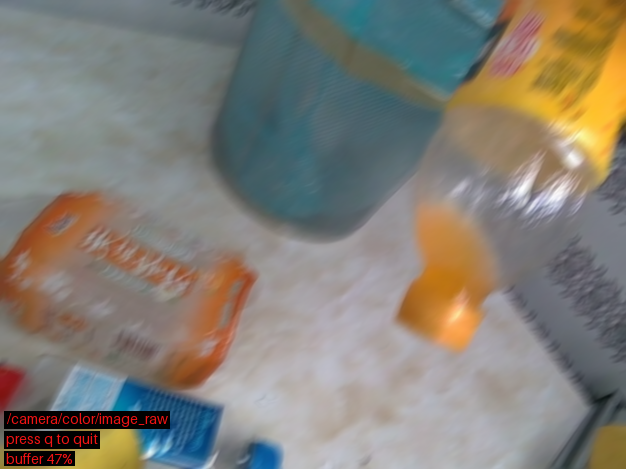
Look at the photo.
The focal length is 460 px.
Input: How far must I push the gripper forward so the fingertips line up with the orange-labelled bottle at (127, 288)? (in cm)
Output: 18.1
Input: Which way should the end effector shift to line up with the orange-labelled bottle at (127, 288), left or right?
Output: left
